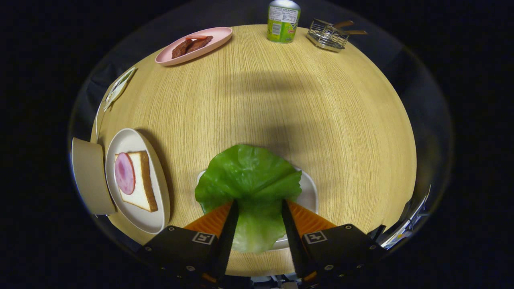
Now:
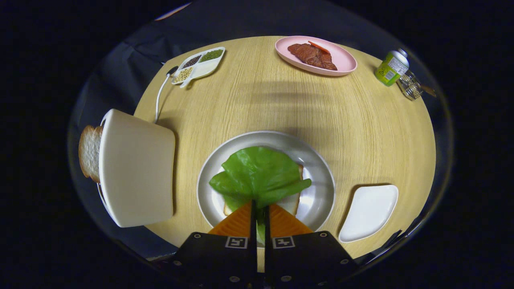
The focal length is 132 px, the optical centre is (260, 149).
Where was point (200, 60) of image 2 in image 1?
[120, 83]
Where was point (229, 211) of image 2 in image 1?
[122, 198]
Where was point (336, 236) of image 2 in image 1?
hidden
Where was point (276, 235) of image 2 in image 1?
on the gripper
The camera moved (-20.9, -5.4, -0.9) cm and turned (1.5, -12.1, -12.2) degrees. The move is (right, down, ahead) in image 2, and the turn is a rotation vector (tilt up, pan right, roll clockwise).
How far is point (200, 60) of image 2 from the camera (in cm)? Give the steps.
Match in image 1: (120, 83)
Lens distortion: too large to triangulate
Depth by eye ≈ 27.4 cm
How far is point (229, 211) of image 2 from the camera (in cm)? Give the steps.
Match in image 1: (122, 198)
Lens distortion: too large to triangulate
Depth by eye ≈ 18.1 cm
